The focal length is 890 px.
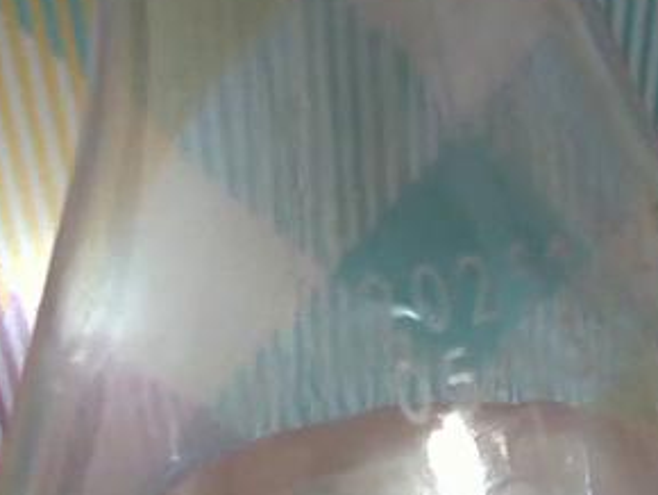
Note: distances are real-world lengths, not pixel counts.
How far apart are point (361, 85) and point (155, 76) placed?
0.250 feet

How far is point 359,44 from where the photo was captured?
0.349 m

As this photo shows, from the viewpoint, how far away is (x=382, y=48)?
351mm

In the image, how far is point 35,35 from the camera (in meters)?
0.336

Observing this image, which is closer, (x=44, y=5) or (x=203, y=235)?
(x=44, y=5)

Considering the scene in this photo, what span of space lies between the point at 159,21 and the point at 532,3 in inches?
5.53

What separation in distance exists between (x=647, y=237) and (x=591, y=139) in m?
0.054

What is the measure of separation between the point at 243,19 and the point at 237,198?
2.62 inches

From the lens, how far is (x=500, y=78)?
0.362 meters

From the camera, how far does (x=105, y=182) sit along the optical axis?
0.358 metres

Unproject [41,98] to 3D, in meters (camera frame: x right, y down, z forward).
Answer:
(-0.103, -0.052, 0.345)

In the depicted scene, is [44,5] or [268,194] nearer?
[44,5]

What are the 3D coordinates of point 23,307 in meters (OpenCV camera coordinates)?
(-0.122, 0.025, 0.374)

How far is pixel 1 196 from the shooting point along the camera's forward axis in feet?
1.169

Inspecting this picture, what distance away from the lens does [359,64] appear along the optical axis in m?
0.351

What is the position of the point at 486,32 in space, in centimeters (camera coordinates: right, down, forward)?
(6.2, -8.3, 35.6)

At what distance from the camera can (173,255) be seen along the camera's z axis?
36.6 cm

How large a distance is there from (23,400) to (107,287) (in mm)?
64

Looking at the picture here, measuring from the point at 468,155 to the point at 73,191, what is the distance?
6.12 inches

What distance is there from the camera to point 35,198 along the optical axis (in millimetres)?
358
